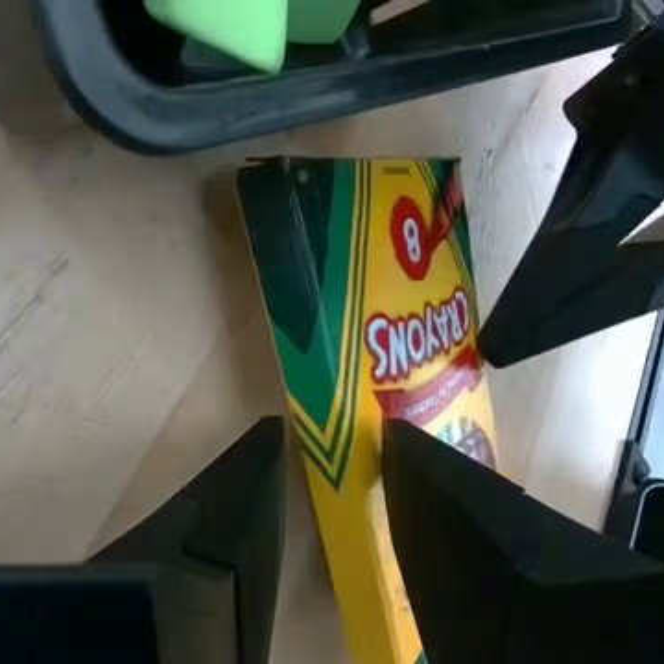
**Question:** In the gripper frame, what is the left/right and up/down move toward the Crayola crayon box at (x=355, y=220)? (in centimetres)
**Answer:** Move 0.4 cm right and 3.7 cm up.

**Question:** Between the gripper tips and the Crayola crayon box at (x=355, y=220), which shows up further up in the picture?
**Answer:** The Crayola crayon box at (x=355, y=220) is further up in the picture.

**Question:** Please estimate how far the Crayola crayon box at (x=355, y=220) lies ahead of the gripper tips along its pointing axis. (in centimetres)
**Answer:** Estimated 2.0 cm.

